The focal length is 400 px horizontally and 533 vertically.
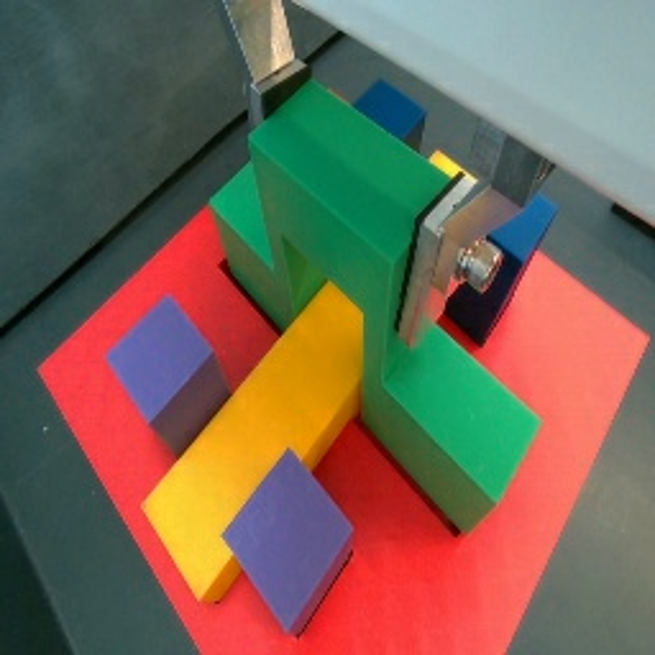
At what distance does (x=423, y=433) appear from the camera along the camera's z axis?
149 mm

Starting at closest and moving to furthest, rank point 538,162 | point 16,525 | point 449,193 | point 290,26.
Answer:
point 538,162 < point 449,193 < point 16,525 < point 290,26

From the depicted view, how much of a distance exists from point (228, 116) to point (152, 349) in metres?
0.244

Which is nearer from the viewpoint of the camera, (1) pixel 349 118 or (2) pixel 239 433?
(1) pixel 349 118

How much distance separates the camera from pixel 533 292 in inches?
8.67

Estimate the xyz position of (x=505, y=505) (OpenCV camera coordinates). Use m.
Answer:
(0.083, 0.059, 0.179)

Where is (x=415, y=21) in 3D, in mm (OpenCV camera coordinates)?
(16, -39, 67)

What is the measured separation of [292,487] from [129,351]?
2.94 inches

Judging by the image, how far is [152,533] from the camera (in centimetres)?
17.7

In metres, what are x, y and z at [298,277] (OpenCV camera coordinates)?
(-0.010, -0.018, 0.179)

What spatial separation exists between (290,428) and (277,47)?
107 mm

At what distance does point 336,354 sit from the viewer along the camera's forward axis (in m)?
0.179

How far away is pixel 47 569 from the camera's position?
8.84 inches

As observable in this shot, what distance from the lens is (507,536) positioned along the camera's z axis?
6.83 inches

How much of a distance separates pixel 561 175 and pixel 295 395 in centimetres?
28.5

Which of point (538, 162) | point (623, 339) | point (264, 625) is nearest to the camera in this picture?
point (538, 162)

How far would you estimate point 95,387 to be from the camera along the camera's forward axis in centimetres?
20.6

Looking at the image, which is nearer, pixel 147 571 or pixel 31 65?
pixel 147 571

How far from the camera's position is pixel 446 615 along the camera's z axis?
6.41 inches

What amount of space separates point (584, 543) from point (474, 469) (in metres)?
0.135

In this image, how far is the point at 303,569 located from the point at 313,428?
2.06 inches

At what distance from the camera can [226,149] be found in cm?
34.7

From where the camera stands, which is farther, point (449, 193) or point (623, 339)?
point (623, 339)
